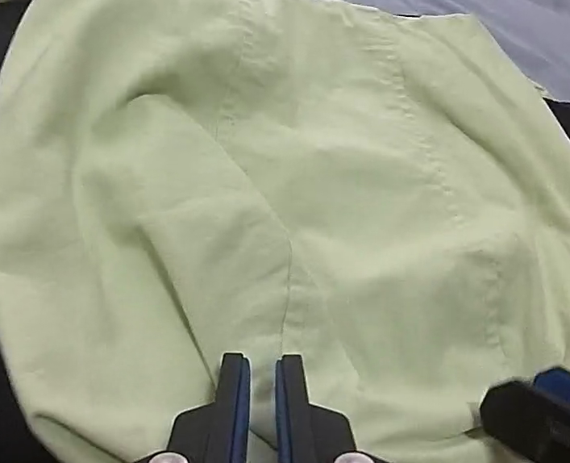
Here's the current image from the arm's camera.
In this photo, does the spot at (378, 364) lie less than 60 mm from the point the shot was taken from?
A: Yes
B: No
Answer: B
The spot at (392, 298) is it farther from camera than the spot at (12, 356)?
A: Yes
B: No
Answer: A
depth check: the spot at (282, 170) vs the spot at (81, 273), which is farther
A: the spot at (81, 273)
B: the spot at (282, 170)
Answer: B
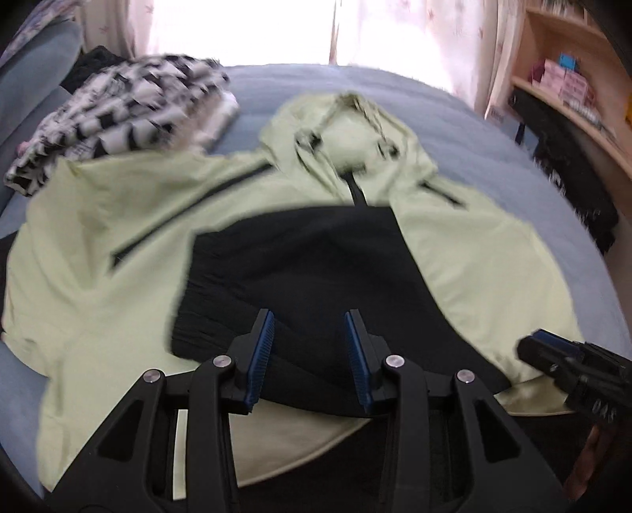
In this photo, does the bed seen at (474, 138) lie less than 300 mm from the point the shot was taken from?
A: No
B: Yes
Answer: A
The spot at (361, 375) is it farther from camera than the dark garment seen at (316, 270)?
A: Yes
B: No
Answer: B
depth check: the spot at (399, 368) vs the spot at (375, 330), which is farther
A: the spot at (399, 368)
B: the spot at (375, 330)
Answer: B
